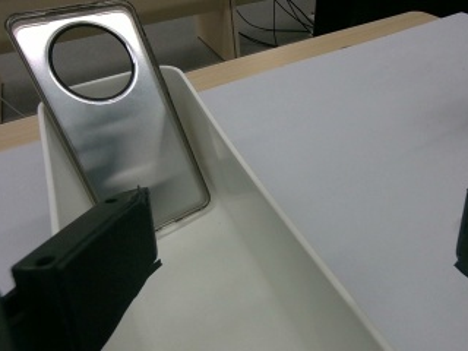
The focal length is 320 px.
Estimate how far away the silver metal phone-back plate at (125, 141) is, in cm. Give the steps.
True span ≈ 7.9 cm
Edge pixels: (58, 132), (166, 87)
Span in pixels = √((166 − 58)² + (132 − 87)²) = 117 px
Distance from the camera = focal length × true span / span in pixels = 320 × 7.9 / 117 = 21.6 cm
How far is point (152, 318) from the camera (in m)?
0.204
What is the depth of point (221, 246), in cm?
24.1
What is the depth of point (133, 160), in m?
0.235
